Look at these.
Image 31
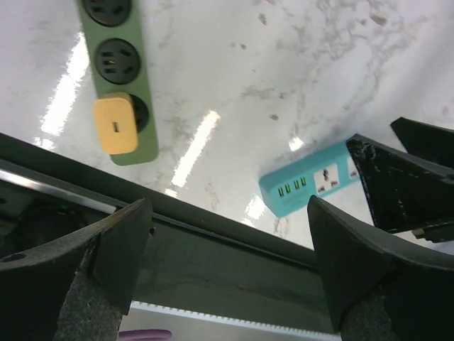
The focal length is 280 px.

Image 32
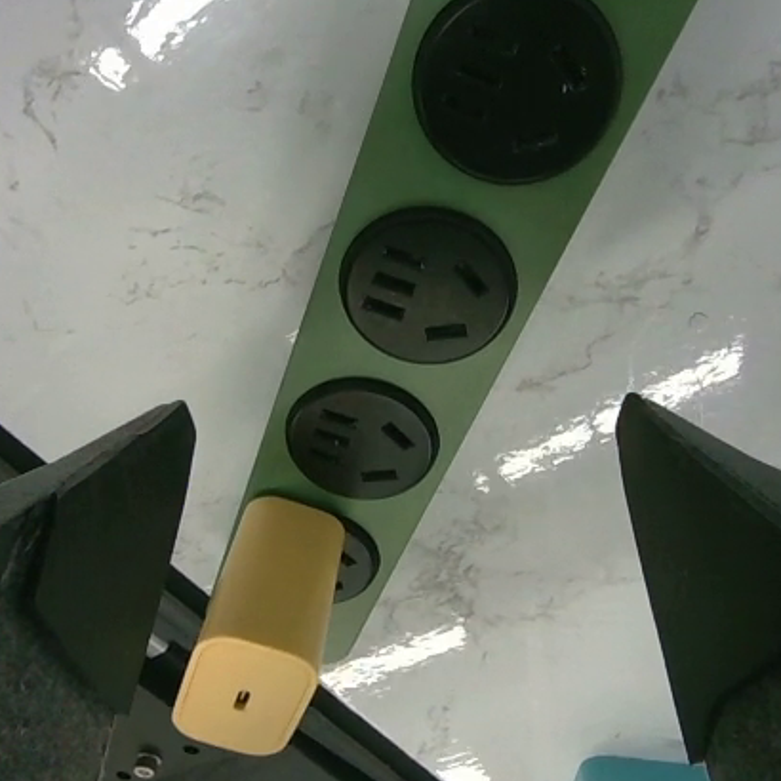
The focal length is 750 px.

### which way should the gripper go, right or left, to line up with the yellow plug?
Left

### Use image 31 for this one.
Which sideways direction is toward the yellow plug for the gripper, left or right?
Left

